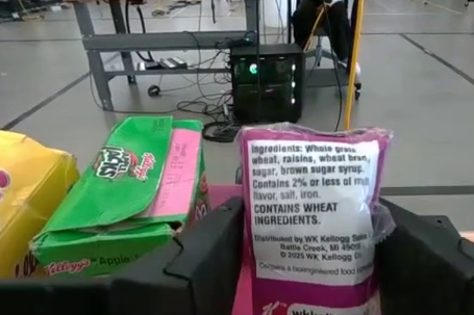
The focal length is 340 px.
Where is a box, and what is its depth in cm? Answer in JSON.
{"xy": [138, 195], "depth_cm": 10.7}
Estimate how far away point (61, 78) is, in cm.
311.4
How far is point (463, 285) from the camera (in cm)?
5.9
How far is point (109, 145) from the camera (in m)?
0.126
